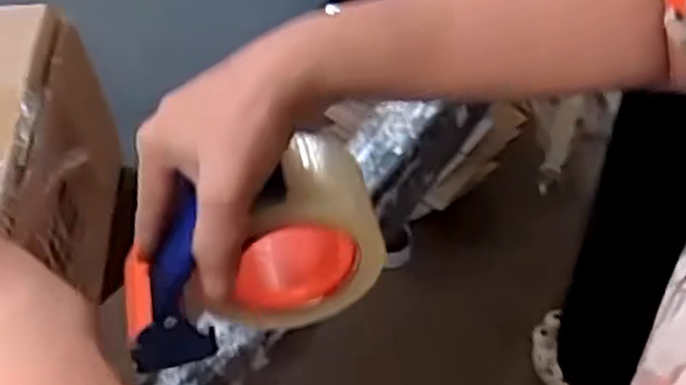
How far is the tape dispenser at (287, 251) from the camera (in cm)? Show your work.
Edge pixels: (124, 290), (373, 207)
Actual size: about 14.2 cm
Size in pixels = sqrt((373 - 124)^2 + (290 - 207)^2) = 262 px
Focal length: about 800 px
Distance from the camera = focal length * actual size / size in pixels = 800 * 14.2 / 262 = 43.4 cm
